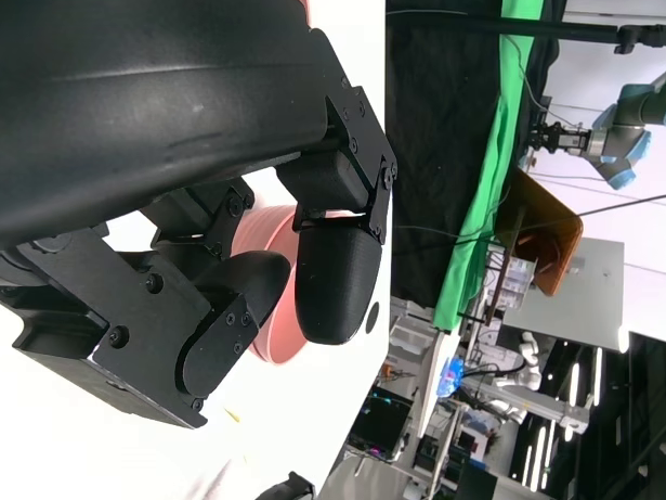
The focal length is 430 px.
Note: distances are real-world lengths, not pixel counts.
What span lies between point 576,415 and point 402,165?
224.4 cm

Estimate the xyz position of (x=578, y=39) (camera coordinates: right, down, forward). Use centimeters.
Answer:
(38.2, -32.7, 65.9)

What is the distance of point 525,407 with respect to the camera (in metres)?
2.554

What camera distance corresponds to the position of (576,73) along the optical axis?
5.567 ft

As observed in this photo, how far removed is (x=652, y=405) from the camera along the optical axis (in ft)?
14.004

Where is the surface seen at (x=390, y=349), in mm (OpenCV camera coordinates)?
(205, 357, 1535)

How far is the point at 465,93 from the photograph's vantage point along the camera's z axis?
79.6cm

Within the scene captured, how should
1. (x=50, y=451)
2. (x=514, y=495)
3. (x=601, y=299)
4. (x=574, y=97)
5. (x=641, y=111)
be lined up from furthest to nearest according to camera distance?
(x=514, y=495)
(x=574, y=97)
(x=601, y=299)
(x=641, y=111)
(x=50, y=451)

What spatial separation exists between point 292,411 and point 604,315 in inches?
49.49

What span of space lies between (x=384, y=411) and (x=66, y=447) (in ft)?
8.467

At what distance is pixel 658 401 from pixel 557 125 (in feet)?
14.323

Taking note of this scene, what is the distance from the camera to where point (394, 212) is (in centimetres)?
102.0

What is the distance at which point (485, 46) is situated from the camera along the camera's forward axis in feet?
2.410

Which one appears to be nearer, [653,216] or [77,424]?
[77,424]

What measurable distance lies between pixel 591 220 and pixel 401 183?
61.27 inches

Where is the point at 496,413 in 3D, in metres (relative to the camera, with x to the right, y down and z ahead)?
(1.076, 1.078, 2.803)

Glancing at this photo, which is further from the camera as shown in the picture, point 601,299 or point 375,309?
point 601,299

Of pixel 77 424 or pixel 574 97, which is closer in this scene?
pixel 77 424

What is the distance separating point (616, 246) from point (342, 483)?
8.424ft

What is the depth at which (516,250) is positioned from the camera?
3.828 feet

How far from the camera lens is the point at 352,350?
2.261 ft

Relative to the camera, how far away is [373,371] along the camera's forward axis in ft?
2.789

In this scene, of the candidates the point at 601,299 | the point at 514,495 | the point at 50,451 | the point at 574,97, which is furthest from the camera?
the point at 514,495
